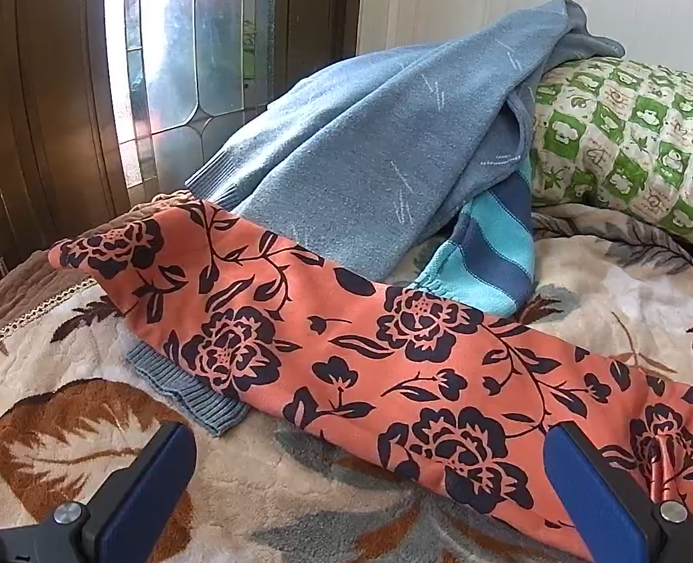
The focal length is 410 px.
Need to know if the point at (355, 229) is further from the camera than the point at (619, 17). nope
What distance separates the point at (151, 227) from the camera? About 25.2 centimeters from the camera.
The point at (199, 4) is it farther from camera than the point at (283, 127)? yep
